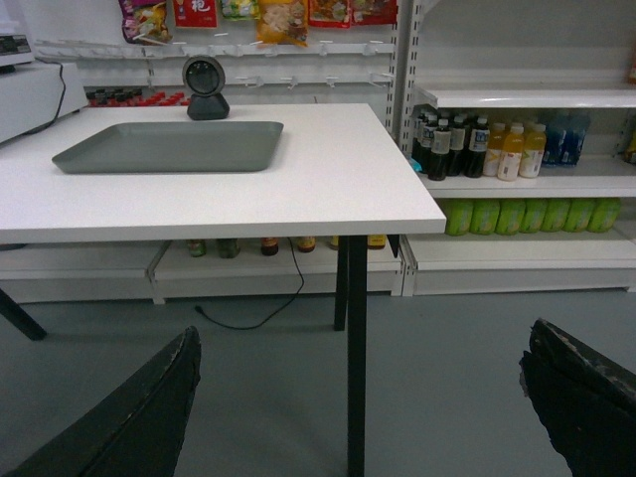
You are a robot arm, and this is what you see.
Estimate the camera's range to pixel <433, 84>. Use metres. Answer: 1.47 metres.
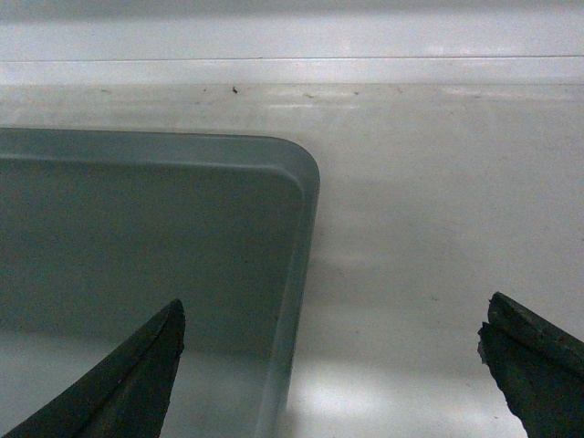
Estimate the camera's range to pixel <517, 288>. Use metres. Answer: 0.16 metres.
